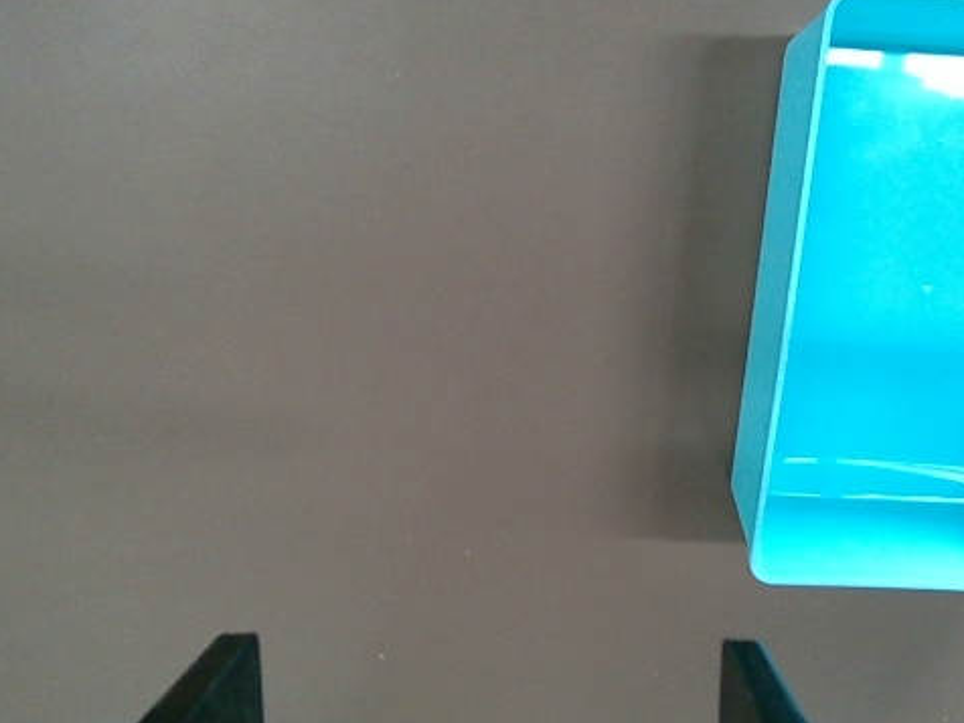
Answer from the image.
1. Which way is the turquoise bin at <772, 389>, left or right of the gripper jaws?
[a] right
[b] left
a
2. Is the turquoise bin at <772, 389> still farther away than 0.15 metres along the line the tool tip is pointing?
[a] No
[b] Yes
b
